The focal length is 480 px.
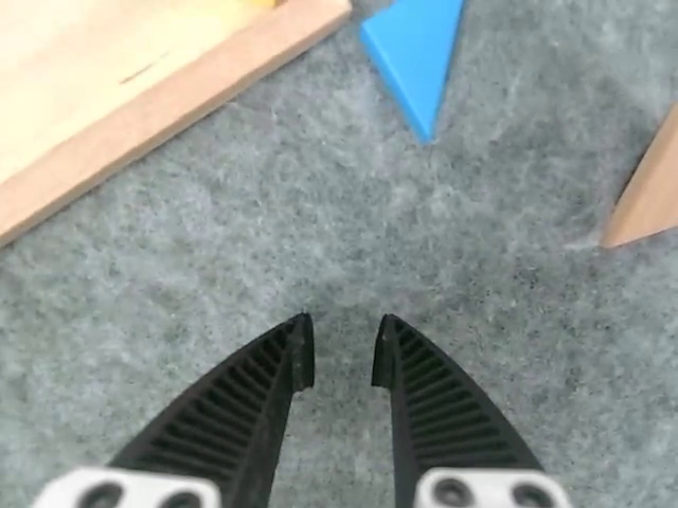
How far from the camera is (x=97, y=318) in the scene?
127mm

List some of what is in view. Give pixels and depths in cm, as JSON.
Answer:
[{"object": "blue triangle", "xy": [418, 53], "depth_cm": 12.6}]

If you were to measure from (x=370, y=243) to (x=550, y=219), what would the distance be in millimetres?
54

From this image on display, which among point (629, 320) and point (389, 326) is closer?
point (389, 326)

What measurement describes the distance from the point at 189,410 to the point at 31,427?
0.215 ft

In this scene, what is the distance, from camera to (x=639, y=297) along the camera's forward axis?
0.15 meters

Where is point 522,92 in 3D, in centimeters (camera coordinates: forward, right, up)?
(13.8, 5.4, 4.5)

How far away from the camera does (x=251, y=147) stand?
0.13 m

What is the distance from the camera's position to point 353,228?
5.30 inches

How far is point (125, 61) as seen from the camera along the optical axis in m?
0.12

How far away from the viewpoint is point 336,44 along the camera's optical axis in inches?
5.14

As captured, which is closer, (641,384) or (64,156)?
(64,156)

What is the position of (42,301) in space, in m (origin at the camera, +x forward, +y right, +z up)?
(0.125, -0.075, -0.014)

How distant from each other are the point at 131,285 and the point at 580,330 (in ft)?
0.43

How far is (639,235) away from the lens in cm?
13.8

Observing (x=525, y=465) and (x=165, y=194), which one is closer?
(x=525, y=465)

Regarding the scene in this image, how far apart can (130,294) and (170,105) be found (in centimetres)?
5.0

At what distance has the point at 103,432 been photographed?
0.422 feet
